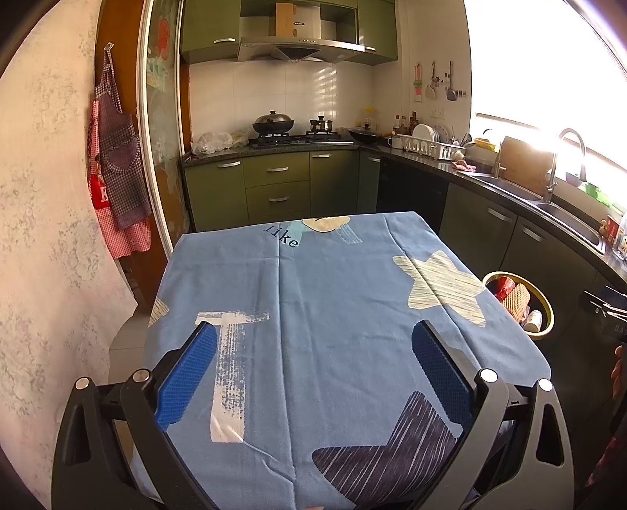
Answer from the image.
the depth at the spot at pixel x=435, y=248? 51.3 centimetres
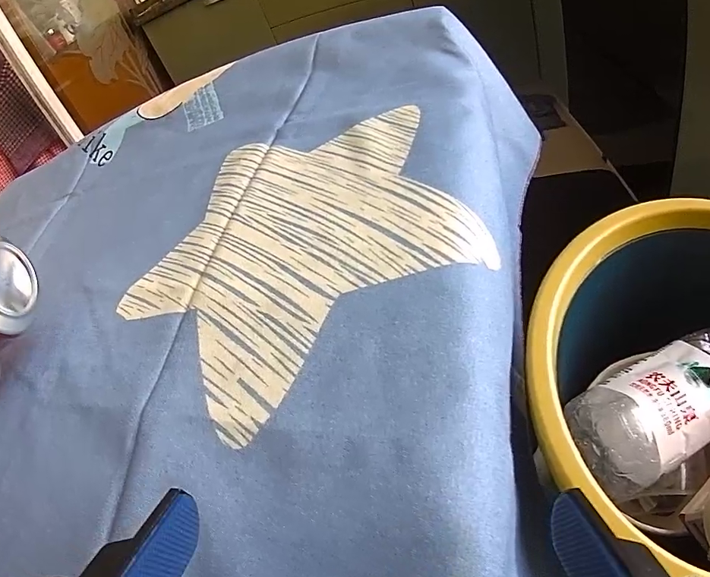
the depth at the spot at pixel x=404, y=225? 21.4 centimetres
